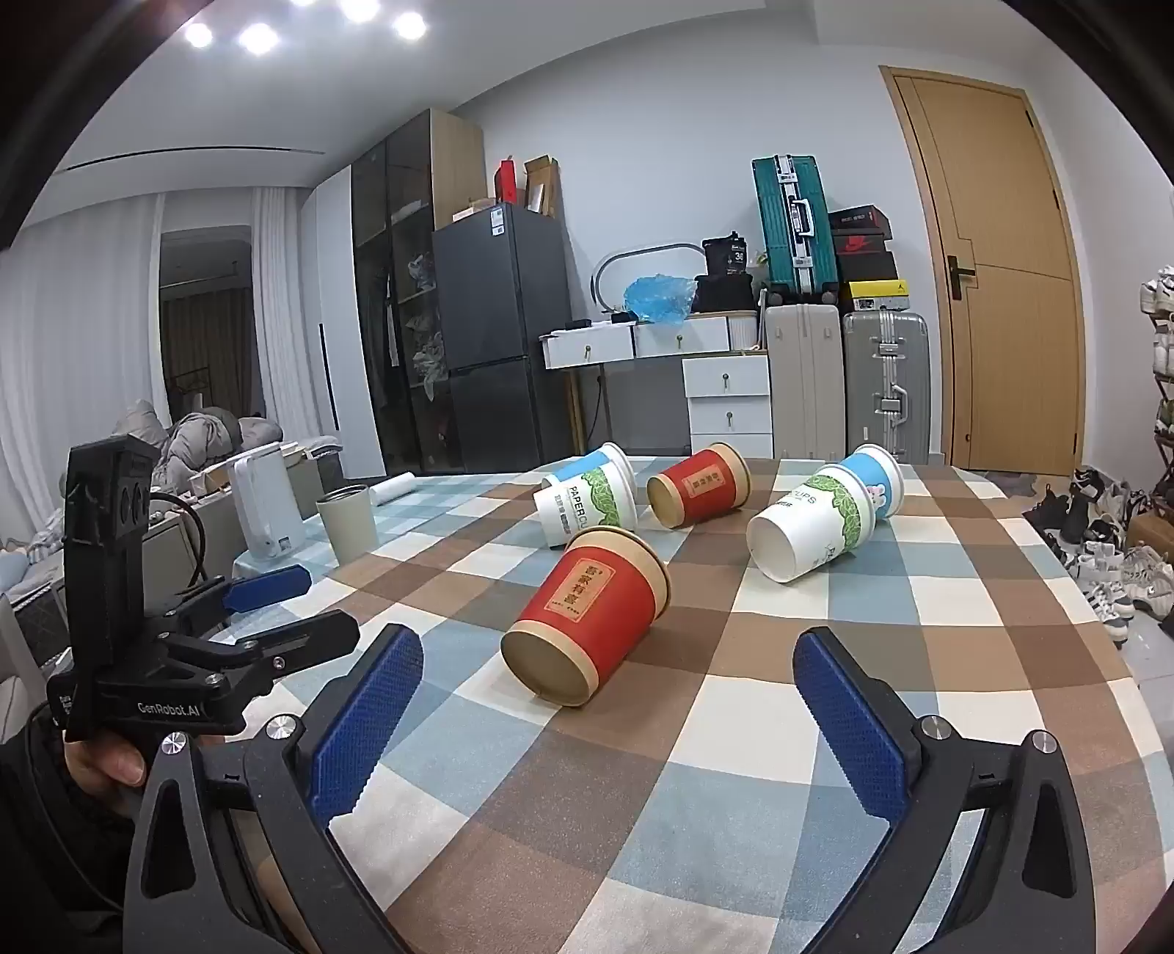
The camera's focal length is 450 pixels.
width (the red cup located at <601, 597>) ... 2 inches
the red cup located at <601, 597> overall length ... 4 inches
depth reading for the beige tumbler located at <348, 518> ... 22 inches
